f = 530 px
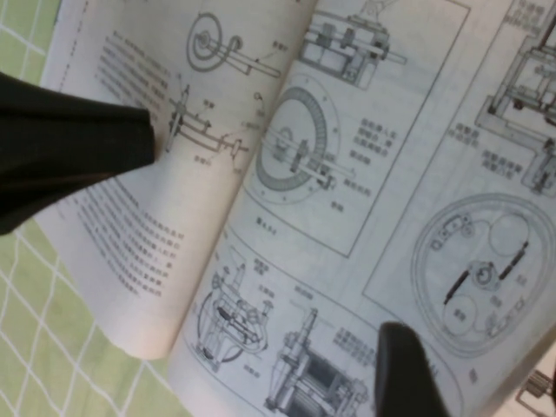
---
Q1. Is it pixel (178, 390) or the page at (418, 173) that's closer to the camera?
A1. the page at (418, 173)

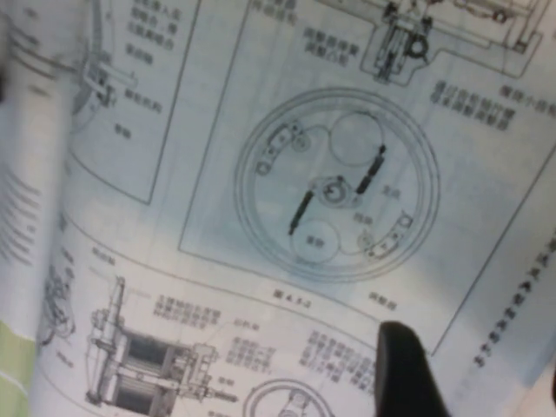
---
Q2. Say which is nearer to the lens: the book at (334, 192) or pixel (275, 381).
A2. the book at (334, 192)

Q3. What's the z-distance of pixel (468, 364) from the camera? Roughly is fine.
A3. 14cm

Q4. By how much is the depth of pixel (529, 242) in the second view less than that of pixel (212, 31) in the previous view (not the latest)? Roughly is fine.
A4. 9cm

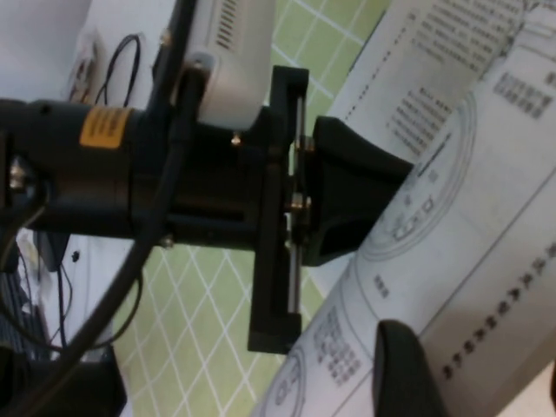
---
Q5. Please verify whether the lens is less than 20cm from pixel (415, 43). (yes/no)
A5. no

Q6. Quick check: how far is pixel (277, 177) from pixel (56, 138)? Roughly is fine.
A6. 8cm

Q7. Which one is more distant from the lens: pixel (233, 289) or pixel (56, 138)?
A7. pixel (233, 289)

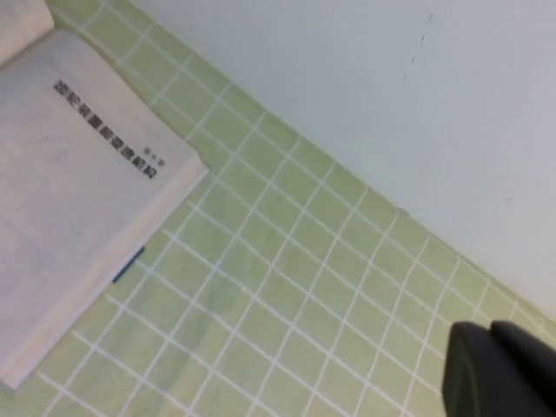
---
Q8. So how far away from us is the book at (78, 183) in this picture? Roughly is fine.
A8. 45cm

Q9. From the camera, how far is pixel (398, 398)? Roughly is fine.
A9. 53cm

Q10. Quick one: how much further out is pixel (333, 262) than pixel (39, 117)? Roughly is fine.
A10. 11cm

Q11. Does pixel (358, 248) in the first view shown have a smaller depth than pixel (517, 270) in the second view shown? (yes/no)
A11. no

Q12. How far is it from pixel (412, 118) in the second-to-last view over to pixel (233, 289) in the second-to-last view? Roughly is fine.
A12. 19cm

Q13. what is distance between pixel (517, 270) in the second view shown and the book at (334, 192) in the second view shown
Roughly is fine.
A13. 5cm

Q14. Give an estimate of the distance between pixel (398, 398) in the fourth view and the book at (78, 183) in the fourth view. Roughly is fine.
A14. 37cm

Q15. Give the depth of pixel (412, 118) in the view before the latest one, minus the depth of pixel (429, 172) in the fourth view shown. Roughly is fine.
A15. -28cm

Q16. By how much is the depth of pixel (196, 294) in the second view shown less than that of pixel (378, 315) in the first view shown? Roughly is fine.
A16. 3cm

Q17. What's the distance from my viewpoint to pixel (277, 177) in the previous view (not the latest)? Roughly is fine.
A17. 20cm

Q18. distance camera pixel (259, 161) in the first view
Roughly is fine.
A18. 21cm

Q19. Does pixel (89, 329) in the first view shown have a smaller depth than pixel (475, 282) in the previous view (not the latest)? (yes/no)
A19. no

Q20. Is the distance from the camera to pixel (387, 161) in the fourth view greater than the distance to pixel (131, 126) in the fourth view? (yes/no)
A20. yes

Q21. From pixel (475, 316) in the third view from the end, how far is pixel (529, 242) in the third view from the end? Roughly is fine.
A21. 2cm

